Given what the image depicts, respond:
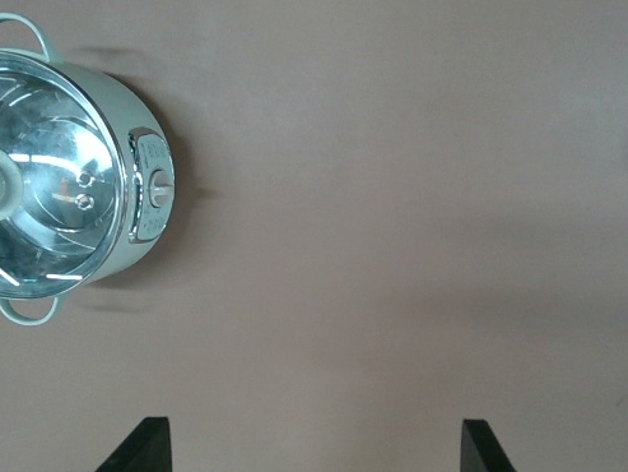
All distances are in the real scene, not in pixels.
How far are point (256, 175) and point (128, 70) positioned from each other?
0.640 ft

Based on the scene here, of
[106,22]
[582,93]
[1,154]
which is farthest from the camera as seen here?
[106,22]

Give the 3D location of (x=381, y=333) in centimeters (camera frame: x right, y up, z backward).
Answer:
(8.7, -12.5, -62.3)

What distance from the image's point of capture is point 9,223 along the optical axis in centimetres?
57.1

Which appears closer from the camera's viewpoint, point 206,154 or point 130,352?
point 206,154

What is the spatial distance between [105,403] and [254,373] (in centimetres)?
21.9

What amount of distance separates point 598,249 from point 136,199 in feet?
1.729

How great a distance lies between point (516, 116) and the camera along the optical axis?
561 millimetres

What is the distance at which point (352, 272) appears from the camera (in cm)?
61.5

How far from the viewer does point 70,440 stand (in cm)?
70.6

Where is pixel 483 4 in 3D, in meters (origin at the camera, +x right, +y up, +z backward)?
(0.189, 0.257, -0.547)

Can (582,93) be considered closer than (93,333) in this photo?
Yes

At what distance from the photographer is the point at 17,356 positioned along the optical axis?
0.694 m

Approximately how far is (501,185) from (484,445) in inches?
19.62

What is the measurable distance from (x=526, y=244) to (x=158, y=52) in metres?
0.494

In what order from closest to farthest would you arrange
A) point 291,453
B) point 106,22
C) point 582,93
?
point 582,93
point 106,22
point 291,453

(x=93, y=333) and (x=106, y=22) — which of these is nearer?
(x=106, y=22)

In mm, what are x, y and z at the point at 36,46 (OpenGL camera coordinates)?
(-328, 224, -616)

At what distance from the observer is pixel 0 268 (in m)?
0.544

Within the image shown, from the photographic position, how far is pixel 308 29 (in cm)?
57.6

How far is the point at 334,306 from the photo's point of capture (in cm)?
62.5

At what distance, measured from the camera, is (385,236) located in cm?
60.3

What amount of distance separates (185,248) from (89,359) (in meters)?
0.212
